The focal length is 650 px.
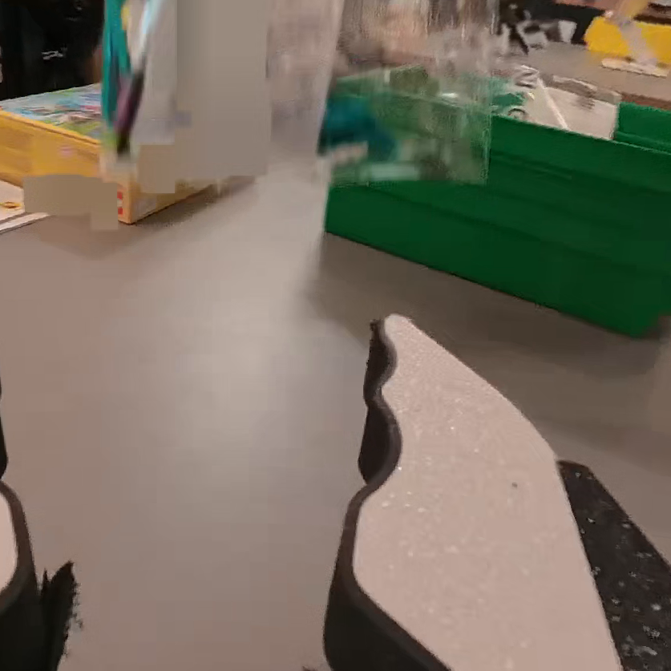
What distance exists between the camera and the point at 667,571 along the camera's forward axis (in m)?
0.084

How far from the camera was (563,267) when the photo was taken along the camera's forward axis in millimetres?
541

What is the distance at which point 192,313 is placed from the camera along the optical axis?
42.8cm

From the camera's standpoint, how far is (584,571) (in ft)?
0.266

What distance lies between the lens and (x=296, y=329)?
444mm

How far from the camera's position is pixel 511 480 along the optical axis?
0.304 ft

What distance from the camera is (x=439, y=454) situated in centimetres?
9.5
